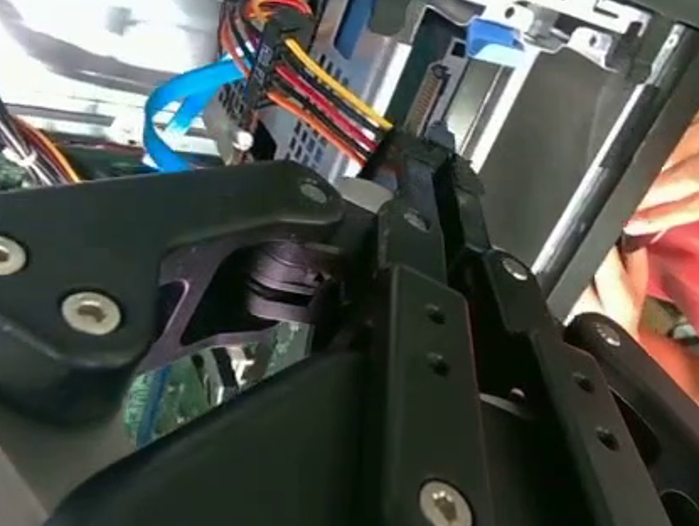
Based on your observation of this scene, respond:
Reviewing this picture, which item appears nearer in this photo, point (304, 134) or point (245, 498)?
point (245, 498)

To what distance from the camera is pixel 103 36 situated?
0.29 m

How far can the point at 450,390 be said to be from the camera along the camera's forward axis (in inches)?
3.12

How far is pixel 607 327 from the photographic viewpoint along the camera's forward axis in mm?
120

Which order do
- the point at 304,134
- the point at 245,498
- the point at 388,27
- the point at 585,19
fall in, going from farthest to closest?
the point at 304,134, the point at 585,19, the point at 388,27, the point at 245,498

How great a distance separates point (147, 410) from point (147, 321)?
0.37 metres

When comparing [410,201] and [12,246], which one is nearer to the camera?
[12,246]

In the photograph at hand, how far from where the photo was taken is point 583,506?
0.243 feet

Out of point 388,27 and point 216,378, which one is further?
point 216,378

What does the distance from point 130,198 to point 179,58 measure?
0.25 m

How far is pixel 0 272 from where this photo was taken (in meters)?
0.07

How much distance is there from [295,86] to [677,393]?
105 millimetres

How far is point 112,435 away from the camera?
72mm

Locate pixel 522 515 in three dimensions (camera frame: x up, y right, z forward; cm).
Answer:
(-2.8, 2.0, 7.6)

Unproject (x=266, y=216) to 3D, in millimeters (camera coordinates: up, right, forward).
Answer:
(7, -12, 100)

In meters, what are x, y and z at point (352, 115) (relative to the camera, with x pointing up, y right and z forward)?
(0.035, 0.001, 0.156)

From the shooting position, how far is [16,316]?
0.218ft

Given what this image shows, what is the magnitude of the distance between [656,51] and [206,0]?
19.9cm

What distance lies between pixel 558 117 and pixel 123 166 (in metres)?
0.17

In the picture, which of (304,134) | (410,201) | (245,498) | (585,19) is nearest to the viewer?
(245,498)

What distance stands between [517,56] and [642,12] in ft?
0.13

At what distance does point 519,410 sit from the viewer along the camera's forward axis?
0.09 m

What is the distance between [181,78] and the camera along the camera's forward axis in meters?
0.19
